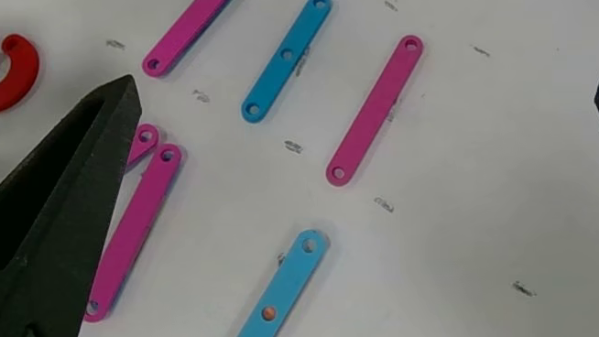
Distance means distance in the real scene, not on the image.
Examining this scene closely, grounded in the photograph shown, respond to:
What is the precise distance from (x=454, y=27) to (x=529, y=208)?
0.481 feet

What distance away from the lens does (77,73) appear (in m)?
0.472

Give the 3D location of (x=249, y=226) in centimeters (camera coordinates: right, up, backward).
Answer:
(-3.4, -3.9, -42.0)

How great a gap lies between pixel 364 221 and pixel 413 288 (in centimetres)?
5.4

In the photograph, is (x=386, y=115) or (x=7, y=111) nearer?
(x=386, y=115)

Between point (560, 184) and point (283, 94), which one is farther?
point (283, 94)

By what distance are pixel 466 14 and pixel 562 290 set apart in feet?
0.693

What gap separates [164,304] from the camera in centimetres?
41.2

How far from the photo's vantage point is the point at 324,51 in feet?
1.485

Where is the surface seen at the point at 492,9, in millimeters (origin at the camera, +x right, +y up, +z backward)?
(149, 123, -447)

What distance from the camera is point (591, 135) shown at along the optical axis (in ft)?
1.347

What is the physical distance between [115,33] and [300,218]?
0.215m

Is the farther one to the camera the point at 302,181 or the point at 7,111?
the point at 7,111

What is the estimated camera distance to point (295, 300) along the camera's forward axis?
39.9 centimetres

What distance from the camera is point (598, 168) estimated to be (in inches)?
15.90

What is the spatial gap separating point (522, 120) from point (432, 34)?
9.3 centimetres

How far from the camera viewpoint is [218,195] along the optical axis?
1.410ft

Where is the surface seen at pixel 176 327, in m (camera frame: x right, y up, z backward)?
(-0.081, -0.104, -0.407)

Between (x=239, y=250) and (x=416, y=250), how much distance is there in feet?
0.393

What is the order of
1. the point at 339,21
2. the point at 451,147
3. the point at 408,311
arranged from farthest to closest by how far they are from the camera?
1. the point at 339,21
2. the point at 451,147
3. the point at 408,311

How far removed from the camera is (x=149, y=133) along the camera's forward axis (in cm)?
44.2

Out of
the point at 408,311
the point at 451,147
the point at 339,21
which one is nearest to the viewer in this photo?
the point at 408,311

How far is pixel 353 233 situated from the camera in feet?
1.347
